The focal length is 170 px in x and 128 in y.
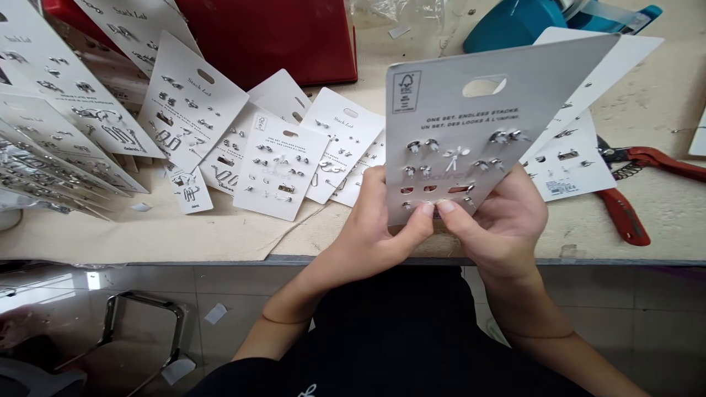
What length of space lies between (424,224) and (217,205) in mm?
245

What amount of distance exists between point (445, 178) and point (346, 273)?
11.6cm

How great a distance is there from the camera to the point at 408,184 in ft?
0.36

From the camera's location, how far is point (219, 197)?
0.717 ft

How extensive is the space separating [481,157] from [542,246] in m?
0.20

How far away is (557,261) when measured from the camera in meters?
0.19

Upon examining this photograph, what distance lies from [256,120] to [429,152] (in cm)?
16.2

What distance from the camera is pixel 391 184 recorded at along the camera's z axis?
0.356 ft

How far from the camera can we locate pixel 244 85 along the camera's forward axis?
170 mm

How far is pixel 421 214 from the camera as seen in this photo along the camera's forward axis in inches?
4.86

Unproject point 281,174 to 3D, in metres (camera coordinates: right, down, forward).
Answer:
(-0.080, -0.033, 0.183)

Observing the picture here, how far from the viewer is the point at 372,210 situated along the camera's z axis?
111mm

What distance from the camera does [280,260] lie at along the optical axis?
0.723ft

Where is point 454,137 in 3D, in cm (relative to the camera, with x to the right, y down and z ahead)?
(4.5, -3.8, 8.2)

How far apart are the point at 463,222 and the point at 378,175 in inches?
2.65

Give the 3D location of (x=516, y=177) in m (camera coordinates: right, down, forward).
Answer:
(0.095, -0.017, 0.104)

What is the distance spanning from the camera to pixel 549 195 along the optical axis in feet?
0.56
